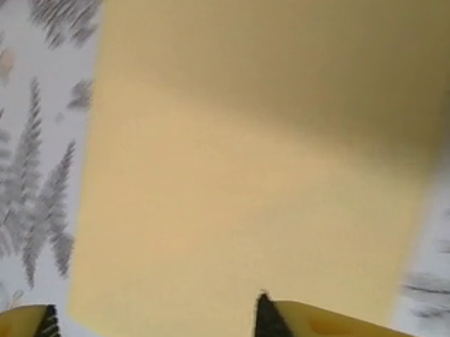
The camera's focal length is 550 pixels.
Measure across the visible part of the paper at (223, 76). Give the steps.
True span ≈ 10.2 cm
Edge pixels: (99, 59), (446, 108)
Apparent span = √((446 - 99)² + (108 - 59)²) = 350 px
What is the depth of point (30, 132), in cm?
20.4
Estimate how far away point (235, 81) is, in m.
0.154
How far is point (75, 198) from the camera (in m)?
0.193
